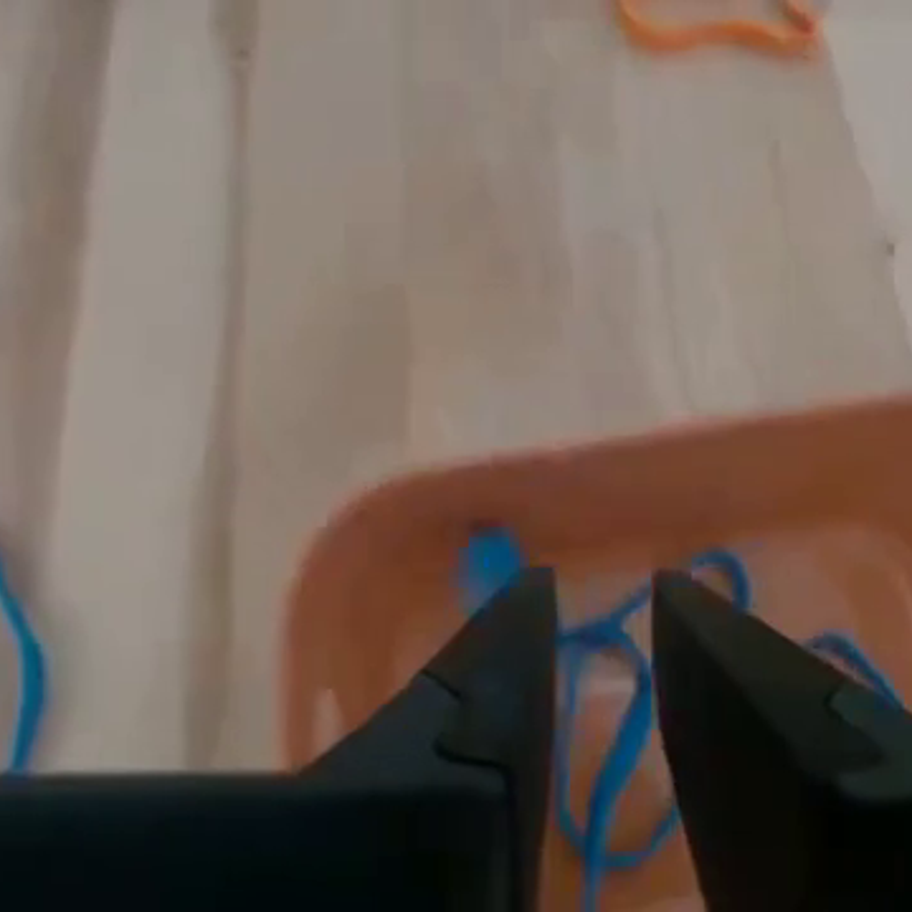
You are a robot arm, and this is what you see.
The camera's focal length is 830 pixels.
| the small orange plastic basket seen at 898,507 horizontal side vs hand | right |
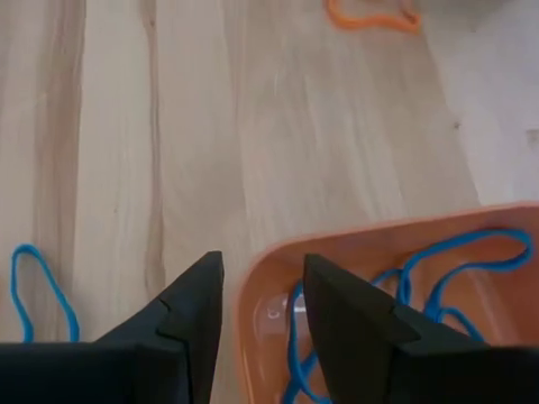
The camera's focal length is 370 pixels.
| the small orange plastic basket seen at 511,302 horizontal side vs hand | right |
